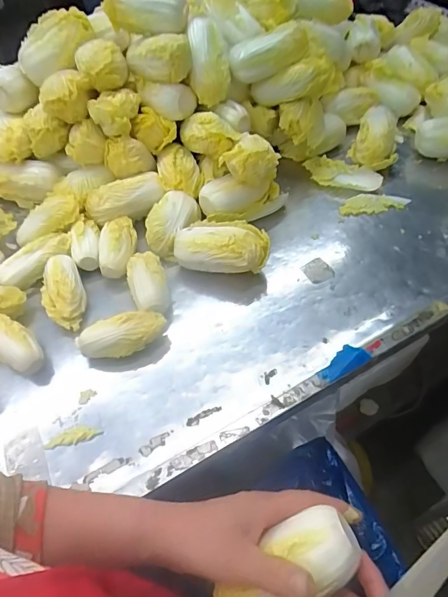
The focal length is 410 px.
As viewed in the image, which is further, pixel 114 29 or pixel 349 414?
pixel 349 414

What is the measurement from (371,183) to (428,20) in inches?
18.41

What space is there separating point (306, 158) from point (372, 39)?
0.988ft

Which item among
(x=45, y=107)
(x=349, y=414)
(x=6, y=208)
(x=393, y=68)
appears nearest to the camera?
(x=45, y=107)

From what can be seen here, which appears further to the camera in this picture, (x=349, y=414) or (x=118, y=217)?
(x=349, y=414)

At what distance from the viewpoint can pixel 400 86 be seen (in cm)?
86.4

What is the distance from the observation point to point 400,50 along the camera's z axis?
0.87 meters

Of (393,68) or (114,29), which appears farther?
(393,68)

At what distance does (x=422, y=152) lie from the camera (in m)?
0.79

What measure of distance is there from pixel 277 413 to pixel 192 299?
0.23m

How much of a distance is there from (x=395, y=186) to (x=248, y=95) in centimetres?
31.5

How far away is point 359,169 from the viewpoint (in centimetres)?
76.5

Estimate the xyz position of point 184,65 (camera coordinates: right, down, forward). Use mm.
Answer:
(-62, -370, 648)

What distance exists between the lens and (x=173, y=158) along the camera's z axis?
2.276 ft

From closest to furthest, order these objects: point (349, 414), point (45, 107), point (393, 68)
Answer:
point (45, 107) < point (393, 68) < point (349, 414)

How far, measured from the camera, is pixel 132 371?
54.8 centimetres

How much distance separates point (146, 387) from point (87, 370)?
8.6cm

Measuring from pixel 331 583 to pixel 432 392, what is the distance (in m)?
0.98

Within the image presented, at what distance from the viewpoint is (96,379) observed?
21.23 inches

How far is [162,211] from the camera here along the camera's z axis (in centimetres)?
65.6

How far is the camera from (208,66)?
2.178ft

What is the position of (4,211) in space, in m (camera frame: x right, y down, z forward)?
(-0.401, -0.159, 0.747)

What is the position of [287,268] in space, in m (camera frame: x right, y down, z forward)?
(0.101, -0.047, 0.651)
